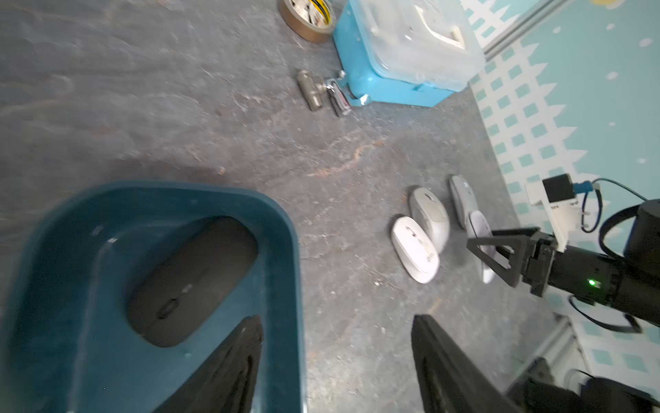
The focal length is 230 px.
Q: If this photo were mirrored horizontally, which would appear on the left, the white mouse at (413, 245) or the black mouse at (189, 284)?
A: the white mouse
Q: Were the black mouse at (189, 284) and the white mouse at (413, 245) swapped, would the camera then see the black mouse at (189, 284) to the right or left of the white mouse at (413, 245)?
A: right
